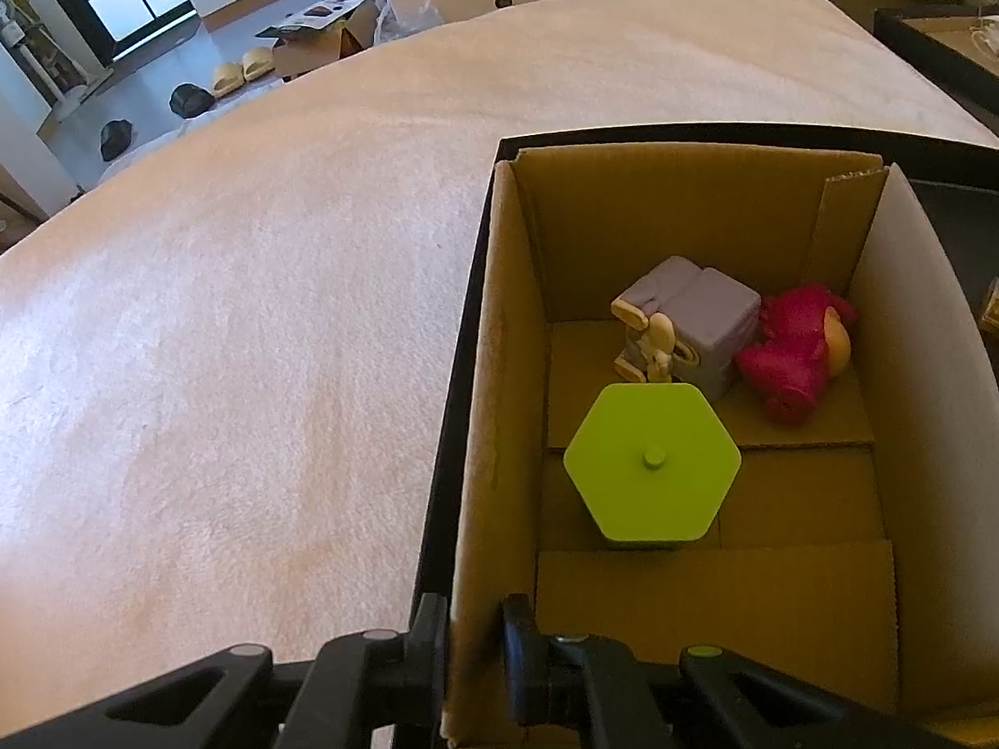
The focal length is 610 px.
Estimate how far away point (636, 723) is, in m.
0.07
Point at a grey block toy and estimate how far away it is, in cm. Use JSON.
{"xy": [687, 316], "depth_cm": 22.2}
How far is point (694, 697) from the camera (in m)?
0.08
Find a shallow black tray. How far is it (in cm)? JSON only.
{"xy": [969, 209], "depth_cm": 26.5}
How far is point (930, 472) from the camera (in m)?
0.17
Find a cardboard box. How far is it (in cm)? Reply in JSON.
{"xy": [328, 32], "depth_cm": 119.0}
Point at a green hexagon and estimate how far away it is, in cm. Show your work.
Location: (650, 460)
Edge pixels: (607, 387), (699, 538)
Size in the image = √((699 − 607)² + (538 − 387)²) = 177 px
True size ≈ 6.0 cm
Distance from the camera = focal length × true size / size in the image = 610 × 6.0 / 177 = 20.7 cm
